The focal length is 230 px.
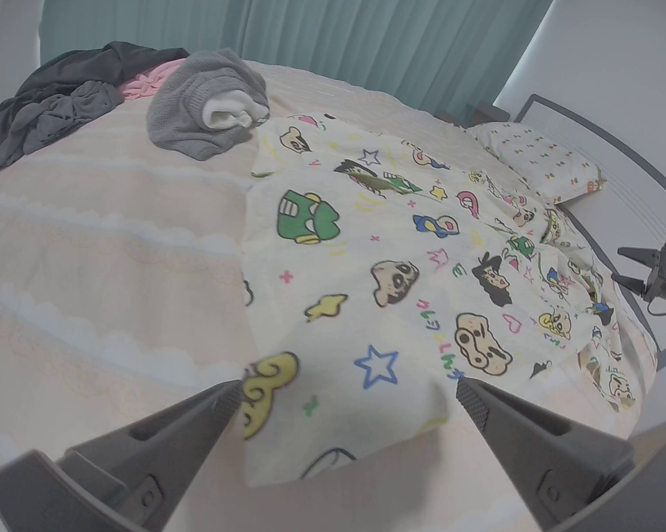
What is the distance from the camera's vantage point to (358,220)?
0.557 ft

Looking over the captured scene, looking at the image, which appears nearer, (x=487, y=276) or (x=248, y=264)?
(x=248, y=264)

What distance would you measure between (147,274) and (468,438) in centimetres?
19.6

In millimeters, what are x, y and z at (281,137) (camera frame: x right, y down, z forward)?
(-56, -137, 222)

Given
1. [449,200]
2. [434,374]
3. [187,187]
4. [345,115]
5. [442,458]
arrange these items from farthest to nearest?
[345,115]
[449,200]
[187,187]
[434,374]
[442,458]

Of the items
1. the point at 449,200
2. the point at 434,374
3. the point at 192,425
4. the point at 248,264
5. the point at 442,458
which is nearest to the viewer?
the point at 192,425

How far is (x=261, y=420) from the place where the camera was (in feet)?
0.263

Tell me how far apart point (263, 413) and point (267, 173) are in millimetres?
185

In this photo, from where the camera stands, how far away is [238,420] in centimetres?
7.9

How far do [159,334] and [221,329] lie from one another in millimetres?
32

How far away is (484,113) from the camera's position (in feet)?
3.807

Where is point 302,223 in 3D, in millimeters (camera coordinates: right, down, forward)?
(-21, -29, 153)

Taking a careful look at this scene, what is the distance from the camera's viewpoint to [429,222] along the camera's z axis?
7.76 inches

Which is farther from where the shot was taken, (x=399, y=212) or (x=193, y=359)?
(x=399, y=212)

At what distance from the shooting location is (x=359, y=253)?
0.495 ft

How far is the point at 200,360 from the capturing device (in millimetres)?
90

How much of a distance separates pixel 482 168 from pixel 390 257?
58.7cm

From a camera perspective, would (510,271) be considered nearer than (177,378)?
No

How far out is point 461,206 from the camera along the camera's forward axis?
0.852ft

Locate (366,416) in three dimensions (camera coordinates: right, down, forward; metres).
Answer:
(0.014, 0.066, 0.088)

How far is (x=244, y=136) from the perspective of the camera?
0.802 feet

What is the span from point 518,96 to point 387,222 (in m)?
1.794

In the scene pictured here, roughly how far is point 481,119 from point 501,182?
3.848ft
